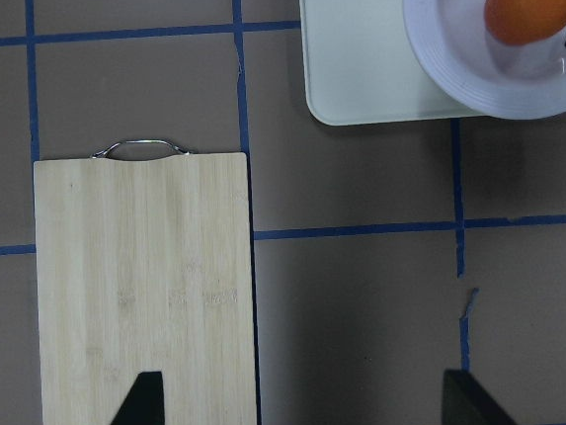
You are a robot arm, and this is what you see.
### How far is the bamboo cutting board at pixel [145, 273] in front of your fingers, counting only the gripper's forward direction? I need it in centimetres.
~35.5 centimetres

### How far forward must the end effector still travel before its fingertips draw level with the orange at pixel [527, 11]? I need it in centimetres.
~26.7 centimetres

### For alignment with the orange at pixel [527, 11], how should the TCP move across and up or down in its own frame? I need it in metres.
0.217 metres to the right, 0.210 metres up

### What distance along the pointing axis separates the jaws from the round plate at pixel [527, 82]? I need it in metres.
~0.305 metres

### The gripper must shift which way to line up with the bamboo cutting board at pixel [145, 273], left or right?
left

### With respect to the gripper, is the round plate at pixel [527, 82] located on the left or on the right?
right

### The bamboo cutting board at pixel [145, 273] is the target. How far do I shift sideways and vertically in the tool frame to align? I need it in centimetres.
14.9 centimetres to the left, 4.5 centimetres down

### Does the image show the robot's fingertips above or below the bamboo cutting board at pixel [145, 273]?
below

